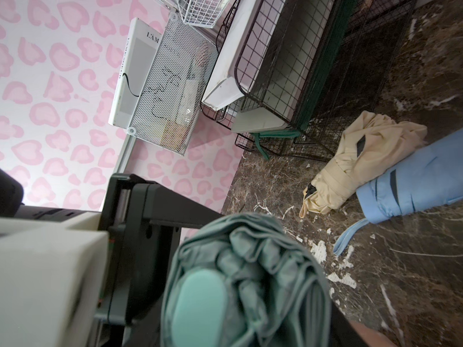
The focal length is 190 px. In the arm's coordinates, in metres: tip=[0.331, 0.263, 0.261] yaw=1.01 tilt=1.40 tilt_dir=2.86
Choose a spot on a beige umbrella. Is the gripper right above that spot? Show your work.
Beige umbrella: pixel (357, 162)
Going straight down, the gripper lands at: (456, 337)
Error right in the picture: about 0.026 m, after correcting for the viewing angle (in raw pixels, the point is left of the landing spot)
Error up in the picture: about 0.167 m
Picture right, in the arm's axes = (cos(yaw), sin(yaw)) = (cos(1.01), sin(1.01)) = (0.532, 0.847)
Picture up, in the arm's axes = (-sin(yaw), cos(yaw)) = (-0.847, 0.532)
Move = error right * picture right + error up * picture up = 0.026 * (0.532, 0.847) + 0.167 * (-0.847, 0.532) = (-0.128, 0.111) m
New position = tip + move = (0.331, 0.263) + (-0.128, 0.111) = (0.203, 0.374) m
Length of the move = sqrt((-0.128)^2 + 0.111^2) = 0.169 m
Lined up (within 0.02 m)? 0.169 >= 0.02, so no
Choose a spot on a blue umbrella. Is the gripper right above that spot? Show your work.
Blue umbrella: pixel (439, 168)
Going straight down, the gripper lands at: (456, 337)
Error right in the picture: about 0.082 m, after correcting for the viewing angle (in raw pixels, the point is left of the landing spot)
Error up in the picture: about 0.123 m
Picture right, in the arm's axes = (cos(yaw), sin(yaw)) = (cos(1.01), sin(1.01)) = (0.532, 0.847)
Picture up, in the arm's axes = (-sin(yaw), cos(yaw)) = (-0.847, 0.532)
Move = error right * picture right + error up * picture up = 0.082 * (0.532, 0.847) + 0.123 * (-0.847, 0.532) = (-0.061, 0.135) m
New position = tip + move = (0.331, 0.263) + (-0.061, 0.135) = (0.270, 0.398) m
Length of the move = sqrt((-0.061)^2 + 0.135^2) = 0.148 m
Lined up (within 0.02 m)? 0.148 >= 0.02, so no
